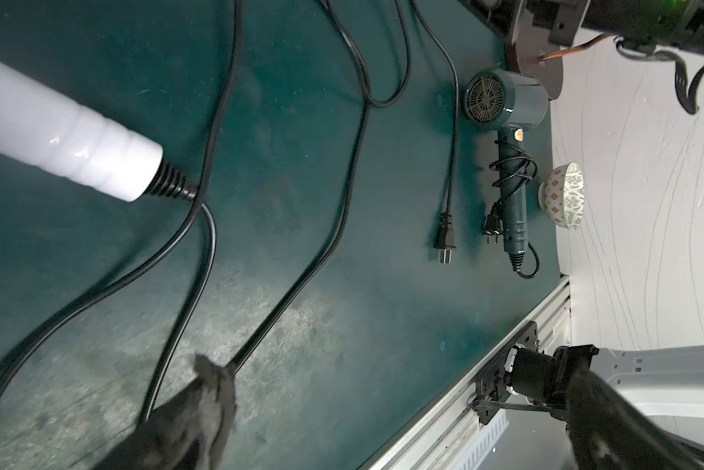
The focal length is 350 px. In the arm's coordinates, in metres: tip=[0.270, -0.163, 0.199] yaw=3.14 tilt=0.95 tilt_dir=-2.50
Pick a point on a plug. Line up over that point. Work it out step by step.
Plug: at (443, 239)
Where the gripper would land: (175, 286)
Offset right in the image ≈ 0.277 m
Offset up in the image ≈ 0.009 m
Image right, in the arm's axes = (cos(yaw), sin(yaw)) = (cos(3.14), sin(3.14)) = (-1.000, 0.002)
Image up, in the arm's axes = (-sin(yaw), cos(yaw)) = (-0.002, -1.000)
Move = offset right × image right + offset up × image up = 0.277 × (-1.000, 0.002) + 0.009 × (-0.002, -1.000) = (-0.277, -0.008) m
New position = tip + move = (0.270, -0.163) + (-0.277, -0.008) = (-0.007, -0.171) m
Distance to move = √((-0.277)² + (-0.008)²) = 0.277 m
Lined up before the move (within 0.02 m)? 0.277 ≥ 0.02, so no
